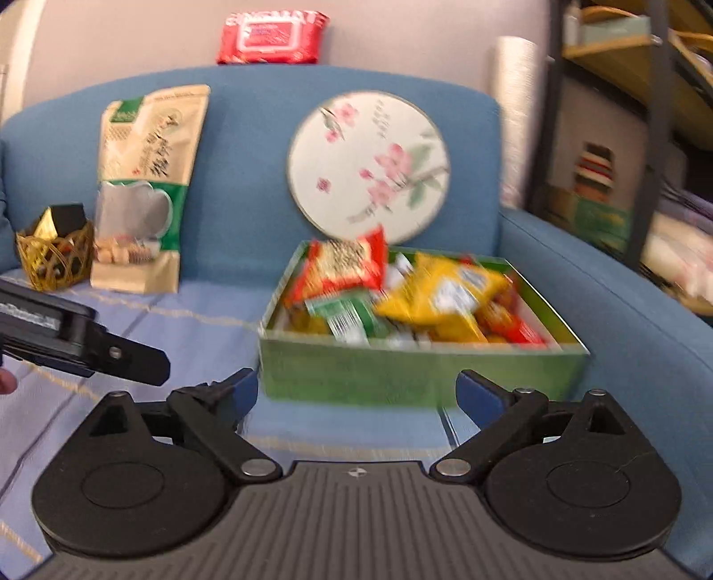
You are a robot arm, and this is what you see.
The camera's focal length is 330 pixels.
### Compared with the round flowered fan at x=367, y=167, is the green box at x=401, y=370 closer to the camera? Format: JSON
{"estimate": true}

### How far would I have to move to get from the red wipes pack at x=272, y=38 to the round flowered fan at x=367, y=167 in a straight line, in centimetres? A rough figure will do. Format: JSON
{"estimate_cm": 28}

### Based on this photo, what's the distance between the tall beige snack bag at x=147, y=188 and the spot at x=234, y=209, in centimetres? A rough figure will do. Format: JSON
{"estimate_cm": 13}

### how far away is the red wipes pack at x=272, y=38 from the camera in this shot
(in centimetres) A rough figure will do. Format: JSON
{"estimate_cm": 39}

### Is the separation between the tall beige snack bag at x=147, y=188 and the camera under 70 cm? Format: JSON
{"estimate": true}

